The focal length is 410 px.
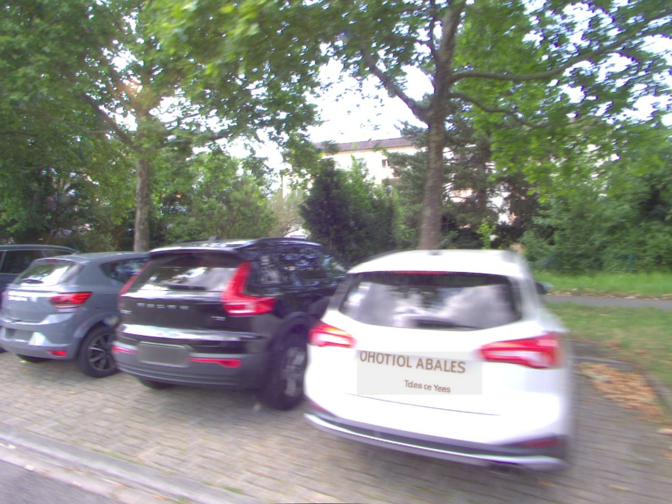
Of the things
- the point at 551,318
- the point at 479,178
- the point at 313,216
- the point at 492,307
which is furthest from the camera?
the point at 479,178

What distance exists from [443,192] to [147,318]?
735cm

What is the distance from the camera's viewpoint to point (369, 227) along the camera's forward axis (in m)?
15.8

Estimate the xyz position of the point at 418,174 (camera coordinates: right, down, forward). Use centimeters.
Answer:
(473, -431, 2418)

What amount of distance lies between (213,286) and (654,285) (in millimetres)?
15112

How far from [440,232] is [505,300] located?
7.29 metres

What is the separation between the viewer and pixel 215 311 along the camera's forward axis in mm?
3457

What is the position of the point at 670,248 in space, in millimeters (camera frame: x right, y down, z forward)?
(12967, -139, 16646)

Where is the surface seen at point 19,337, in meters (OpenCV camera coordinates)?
(-3.86, 1.01, 4.84)

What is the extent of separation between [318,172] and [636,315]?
11.0 meters

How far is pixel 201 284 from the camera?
3.57m

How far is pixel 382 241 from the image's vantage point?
1624cm

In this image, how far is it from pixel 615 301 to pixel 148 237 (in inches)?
564

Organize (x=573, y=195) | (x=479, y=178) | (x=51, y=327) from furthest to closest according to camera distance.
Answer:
1. (x=479, y=178)
2. (x=573, y=195)
3. (x=51, y=327)

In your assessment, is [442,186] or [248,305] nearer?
[248,305]

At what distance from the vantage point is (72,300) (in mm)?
4740

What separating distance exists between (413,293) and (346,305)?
0.49 m

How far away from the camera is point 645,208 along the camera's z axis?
20.0m

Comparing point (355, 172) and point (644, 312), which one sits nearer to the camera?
point (644, 312)

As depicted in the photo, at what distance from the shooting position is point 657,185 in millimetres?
18853

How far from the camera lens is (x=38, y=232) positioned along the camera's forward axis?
25.4m

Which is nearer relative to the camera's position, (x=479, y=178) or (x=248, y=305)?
(x=248, y=305)

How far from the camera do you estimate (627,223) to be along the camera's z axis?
57.1 ft
